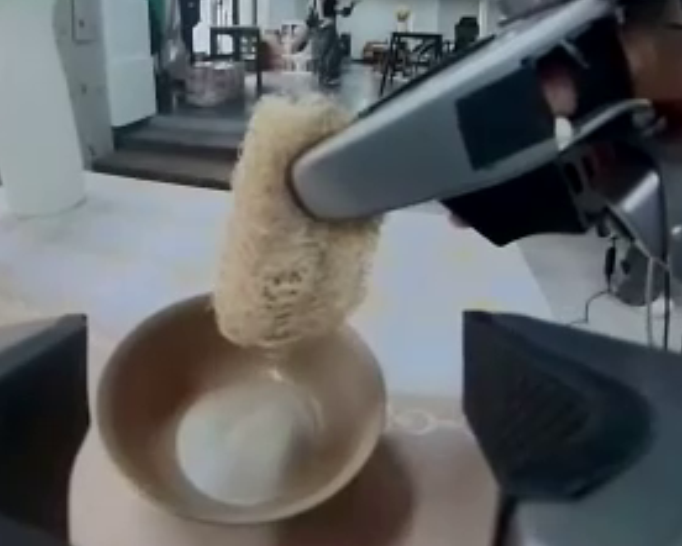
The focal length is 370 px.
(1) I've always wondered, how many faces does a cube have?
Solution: Six faces
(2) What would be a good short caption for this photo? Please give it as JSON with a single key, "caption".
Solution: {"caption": "A robotic gripper holding a fibrous, straw-coloured block above a tan bowl"}
(3) I need to know: is the straw-coloured loofah scrubber located at x=297, y=226 over 30 centimeters from the camera?
Solution: no
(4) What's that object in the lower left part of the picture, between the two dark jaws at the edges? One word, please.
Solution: Bowl
(5) Say the depth of the tan bowl located at x=243, y=416. In centimetres, please.
Solution: 18.2 centimeters
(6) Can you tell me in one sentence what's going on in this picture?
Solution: A grey gripper holds a straw-coloured, fibrous block over a tan bowl on a pale table, with a room of dark furniture blurred in the background.
